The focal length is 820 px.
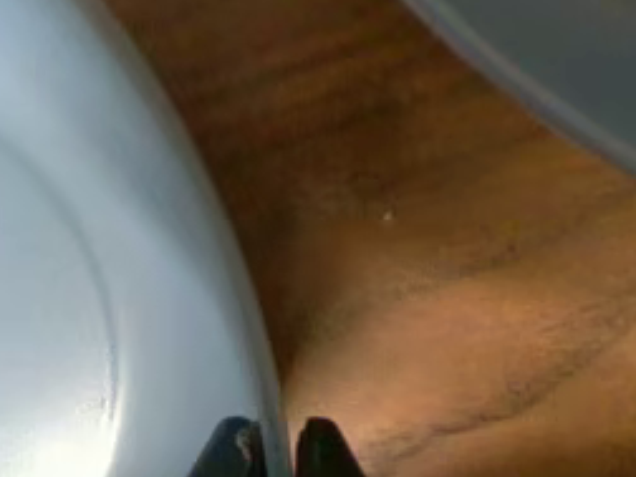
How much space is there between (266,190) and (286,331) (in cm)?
2.5

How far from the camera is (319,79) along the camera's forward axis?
0.14 meters

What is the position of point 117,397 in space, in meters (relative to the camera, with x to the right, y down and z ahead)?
(-0.035, 0.027, 0.141)

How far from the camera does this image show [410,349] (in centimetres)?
14.3

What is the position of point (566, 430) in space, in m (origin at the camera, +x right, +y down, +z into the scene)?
(0.042, 0.032, 0.144)

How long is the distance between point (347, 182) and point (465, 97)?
0.02 metres

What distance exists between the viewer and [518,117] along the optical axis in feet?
0.45

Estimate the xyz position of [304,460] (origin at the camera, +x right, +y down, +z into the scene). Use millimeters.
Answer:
(-2, 22, 85)

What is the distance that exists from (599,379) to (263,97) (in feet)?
0.24

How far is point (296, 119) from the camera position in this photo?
138 mm

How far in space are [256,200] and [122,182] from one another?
23 millimetres

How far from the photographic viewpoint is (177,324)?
0.438 ft

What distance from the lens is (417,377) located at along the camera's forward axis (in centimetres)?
14.4

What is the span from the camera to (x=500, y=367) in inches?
5.63

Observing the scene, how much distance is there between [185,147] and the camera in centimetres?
13.3

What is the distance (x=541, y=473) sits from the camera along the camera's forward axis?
0.14 meters

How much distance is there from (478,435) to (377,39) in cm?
7.0

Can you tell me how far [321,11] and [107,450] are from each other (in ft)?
0.28
